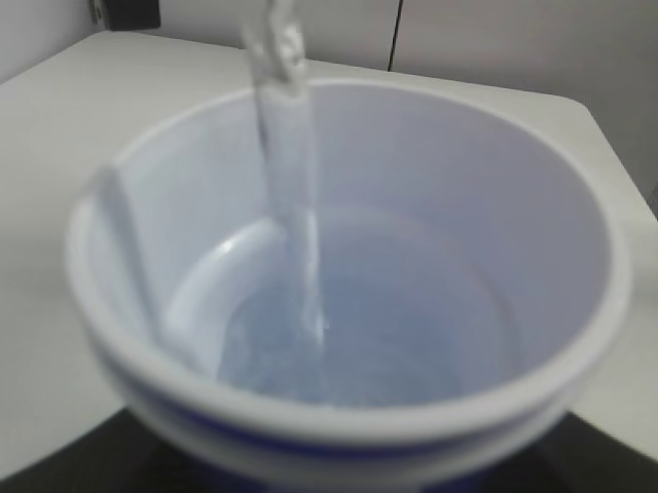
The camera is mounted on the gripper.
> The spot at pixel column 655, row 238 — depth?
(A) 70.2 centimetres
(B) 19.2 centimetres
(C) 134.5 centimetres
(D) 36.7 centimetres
D
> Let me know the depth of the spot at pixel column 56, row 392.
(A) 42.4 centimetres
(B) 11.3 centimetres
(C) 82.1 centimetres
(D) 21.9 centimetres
D
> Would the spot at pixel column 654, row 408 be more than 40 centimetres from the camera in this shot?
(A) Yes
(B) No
B
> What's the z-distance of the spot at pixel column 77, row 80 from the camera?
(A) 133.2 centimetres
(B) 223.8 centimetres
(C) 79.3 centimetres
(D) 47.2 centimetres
D
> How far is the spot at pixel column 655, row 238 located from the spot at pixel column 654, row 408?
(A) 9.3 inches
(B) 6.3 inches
B
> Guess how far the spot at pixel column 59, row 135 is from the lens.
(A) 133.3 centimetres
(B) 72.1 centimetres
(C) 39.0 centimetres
C
